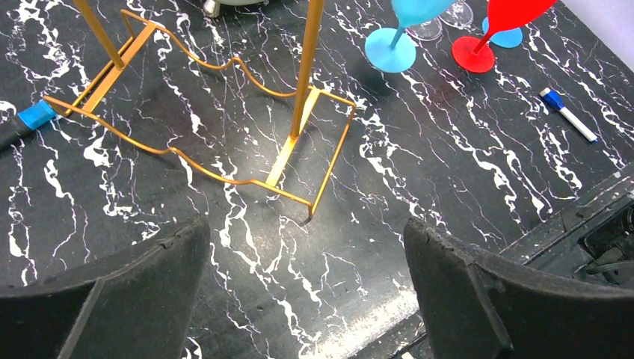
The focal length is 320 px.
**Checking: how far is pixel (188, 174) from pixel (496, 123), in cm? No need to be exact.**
About 45 cm

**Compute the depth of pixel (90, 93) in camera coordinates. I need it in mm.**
About 426 mm

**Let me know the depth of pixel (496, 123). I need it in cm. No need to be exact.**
About 49 cm

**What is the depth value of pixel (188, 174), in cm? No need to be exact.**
About 40 cm

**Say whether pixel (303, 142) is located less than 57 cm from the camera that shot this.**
Yep

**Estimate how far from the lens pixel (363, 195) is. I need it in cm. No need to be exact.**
About 42 cm

